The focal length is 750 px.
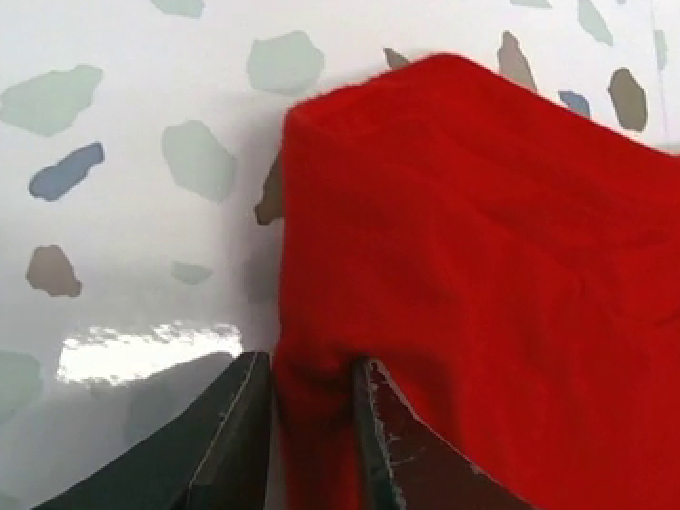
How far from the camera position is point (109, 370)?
5.68 inches

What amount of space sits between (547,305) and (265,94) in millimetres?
84

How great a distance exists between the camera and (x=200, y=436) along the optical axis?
0.325 ft

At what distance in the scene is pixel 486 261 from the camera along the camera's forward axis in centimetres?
17.4

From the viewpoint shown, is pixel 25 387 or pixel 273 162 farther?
pixel 273 162

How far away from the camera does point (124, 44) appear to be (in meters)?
0.153

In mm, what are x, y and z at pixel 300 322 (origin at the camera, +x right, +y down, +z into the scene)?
(-8, 14, 152)

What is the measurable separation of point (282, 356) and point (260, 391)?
1.5 cm

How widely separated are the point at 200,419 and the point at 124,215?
58mm

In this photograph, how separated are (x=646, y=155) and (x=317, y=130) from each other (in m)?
0.101

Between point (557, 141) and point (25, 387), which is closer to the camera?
point (25, 387)

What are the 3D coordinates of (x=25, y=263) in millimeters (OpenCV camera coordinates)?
(-59, 2, 140)

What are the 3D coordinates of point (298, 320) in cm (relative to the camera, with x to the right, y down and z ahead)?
(-0.9, 1.3, 15.2)

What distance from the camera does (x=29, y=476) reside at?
0.136 m

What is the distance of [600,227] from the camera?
0.194 m

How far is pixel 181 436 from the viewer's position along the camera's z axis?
9.9 cm

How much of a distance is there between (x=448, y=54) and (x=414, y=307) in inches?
2.56

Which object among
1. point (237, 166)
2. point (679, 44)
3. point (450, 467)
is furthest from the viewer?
point (679, 44)

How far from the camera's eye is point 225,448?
101mm

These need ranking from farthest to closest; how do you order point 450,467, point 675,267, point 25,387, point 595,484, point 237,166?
point 675,267 > point 595,484 > point 237,166 > point 25,387 > point 450,467

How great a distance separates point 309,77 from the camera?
6.71 inches

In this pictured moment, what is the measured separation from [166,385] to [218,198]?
0.040 metres

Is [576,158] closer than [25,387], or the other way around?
[25,387]
